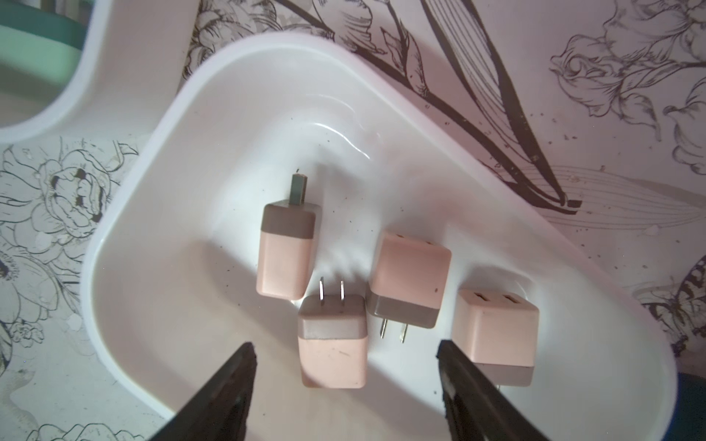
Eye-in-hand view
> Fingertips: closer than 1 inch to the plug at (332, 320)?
No
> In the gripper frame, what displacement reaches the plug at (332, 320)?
Left: 1.0 cm / down: 2.6 cm / forward: 4.0 cm
